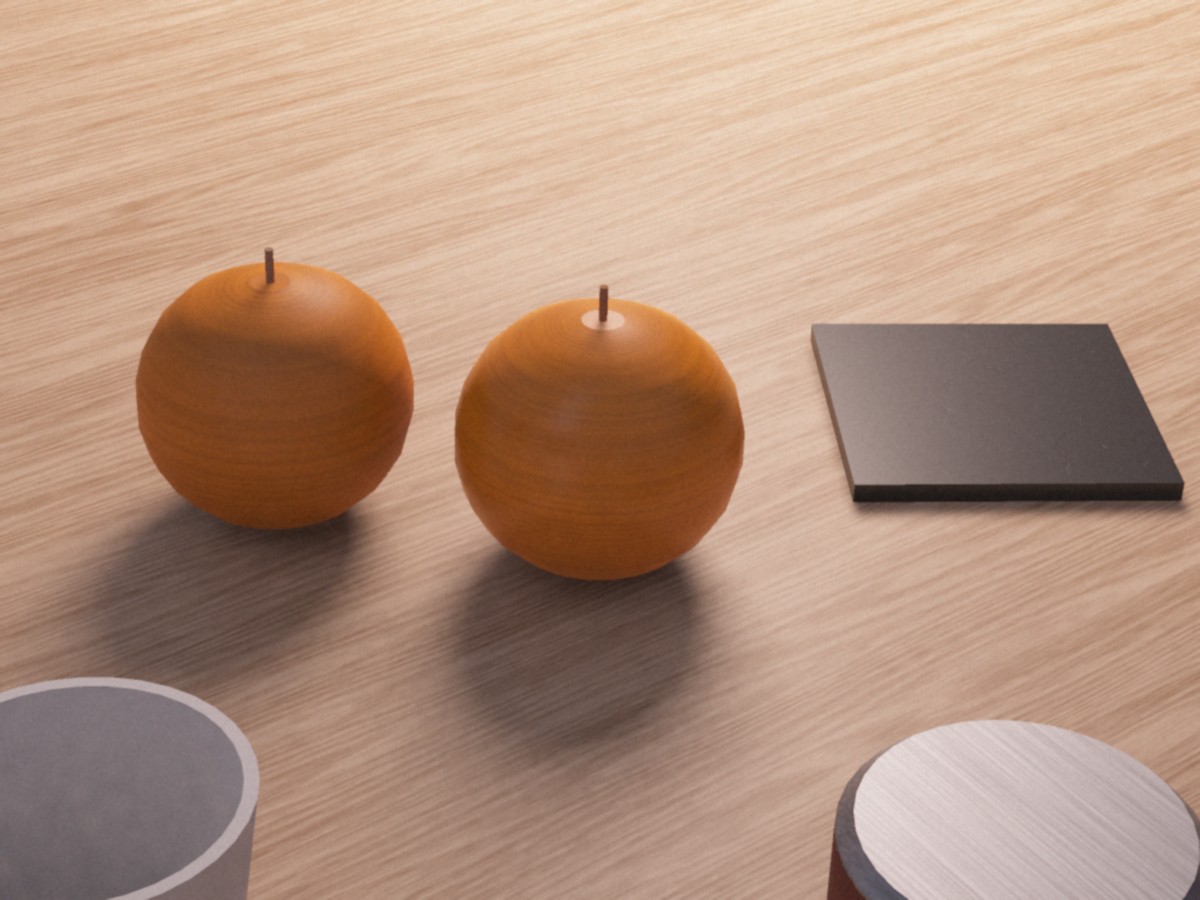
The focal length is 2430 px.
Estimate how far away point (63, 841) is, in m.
0.512
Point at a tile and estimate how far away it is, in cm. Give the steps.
Position in the image: (990, 414)
Opposite edges: (829, 413), (1149, 411)
Size in pixels = sqrt((1149 - 829)**2 + (413 - 411)**2) = 320 px
True size ~ 10.1 cm
Distance from the camera = focal length * true size / size in pixels = 2430 * 10.1 / 320 = 76.7 cm
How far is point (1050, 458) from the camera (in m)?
0.736
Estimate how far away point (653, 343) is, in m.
0.654
